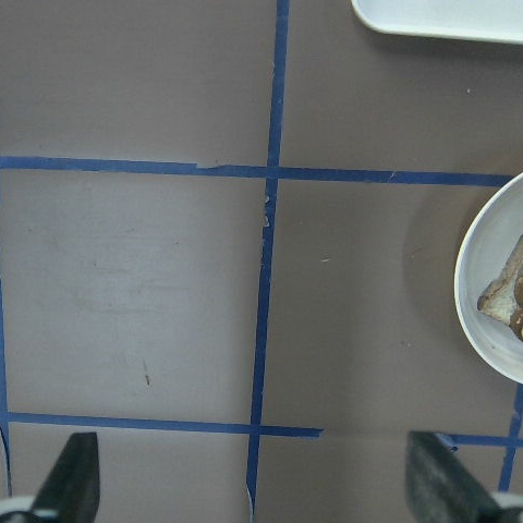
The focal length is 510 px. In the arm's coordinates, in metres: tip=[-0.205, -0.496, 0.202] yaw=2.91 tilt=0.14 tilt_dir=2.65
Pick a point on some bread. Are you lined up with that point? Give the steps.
Bread: pixel (519, 299)
Where the gripper would land: (184, 290)
Offset right in the image ≈ 0.273 m
Offset up in the image ≈ -0.016 m
Image right, in the arm's axes = (cos(yaw), sin(yaw)) = (cos(2.91), sin(2.91)) = (-0.973, 0.230)
Image up, in the arm's axes = (-sin(yaw), cos(yaw)) = (-0.230, -0.973)
Move = offset right × image right + offset up × image up = 0.273 × (-0.973, 0.230) + (-0.016) × (-0.230, -0.973) = (-0.262, 0.078) m
Target = tip + move = (-0.205, -0.496) + (-0.262, 0.078) = (-0.467, -0.418) m
Length of the move = √((-0.262)² + 0.078²) = 0.273 m
Lined up (within 0.02 m)? 0.273 ≥ 0.02, so no
